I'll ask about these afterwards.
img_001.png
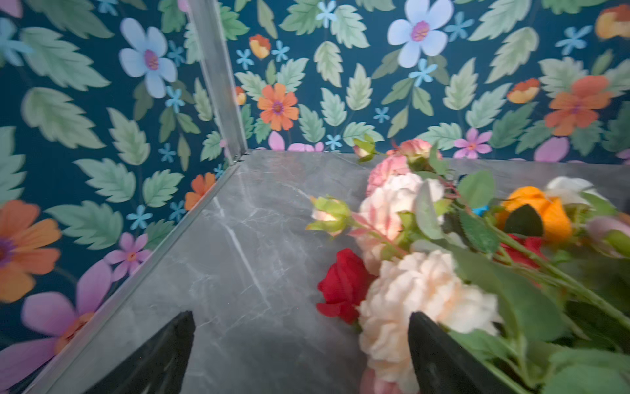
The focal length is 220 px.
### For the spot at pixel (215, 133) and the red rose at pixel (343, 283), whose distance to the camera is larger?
the spot at pixel (215, 133)

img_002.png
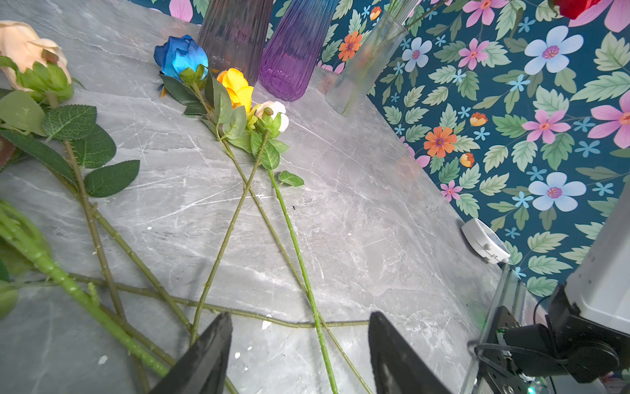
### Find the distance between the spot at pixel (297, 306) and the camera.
0.24 m

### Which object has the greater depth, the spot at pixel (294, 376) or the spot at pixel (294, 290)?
the spot at pixel (294, 290)

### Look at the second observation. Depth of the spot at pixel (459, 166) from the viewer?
0.66 m

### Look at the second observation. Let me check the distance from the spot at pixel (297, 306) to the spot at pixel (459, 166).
0.66 m

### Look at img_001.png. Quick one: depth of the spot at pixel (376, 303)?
0.12 m

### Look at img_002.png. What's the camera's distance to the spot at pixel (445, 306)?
0.37 m

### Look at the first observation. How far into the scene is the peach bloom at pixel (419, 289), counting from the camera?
0.11 m

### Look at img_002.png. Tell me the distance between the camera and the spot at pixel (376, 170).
0.50 m

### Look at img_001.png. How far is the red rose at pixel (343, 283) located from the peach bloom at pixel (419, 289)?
0.06 m

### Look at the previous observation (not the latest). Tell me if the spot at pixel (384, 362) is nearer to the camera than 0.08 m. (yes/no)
no

